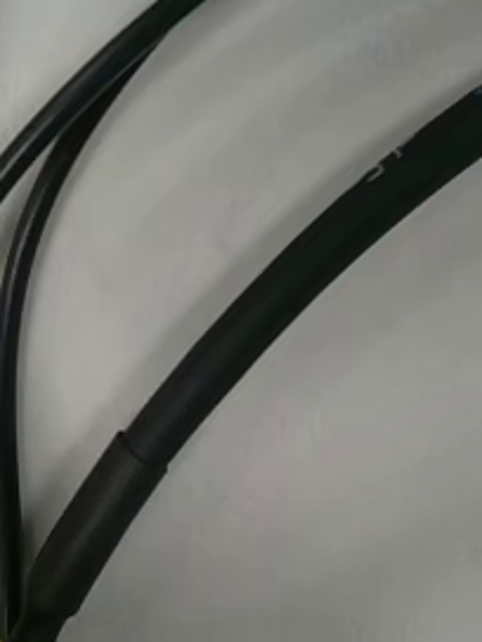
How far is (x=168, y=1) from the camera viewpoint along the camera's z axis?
77 mm

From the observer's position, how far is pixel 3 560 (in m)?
0.086

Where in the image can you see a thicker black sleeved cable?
[322, 237]

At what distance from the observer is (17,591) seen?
87 mm

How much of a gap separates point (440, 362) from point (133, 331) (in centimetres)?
2.9

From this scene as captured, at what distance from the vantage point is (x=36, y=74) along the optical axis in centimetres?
7.8

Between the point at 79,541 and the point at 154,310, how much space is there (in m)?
0.023

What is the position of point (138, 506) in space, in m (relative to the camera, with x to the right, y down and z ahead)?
(-0.010, 0.017, 0.086)

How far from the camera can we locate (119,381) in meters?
0.085

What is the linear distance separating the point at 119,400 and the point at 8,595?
23 millimetres

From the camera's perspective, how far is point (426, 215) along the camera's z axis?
87 mm

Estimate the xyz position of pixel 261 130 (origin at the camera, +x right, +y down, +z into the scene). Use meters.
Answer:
(0.002, -0.016, 0.082)

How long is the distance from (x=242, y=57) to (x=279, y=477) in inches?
1.52

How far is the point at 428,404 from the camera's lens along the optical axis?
0.090 metres

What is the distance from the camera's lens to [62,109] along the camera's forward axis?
0.252 ft
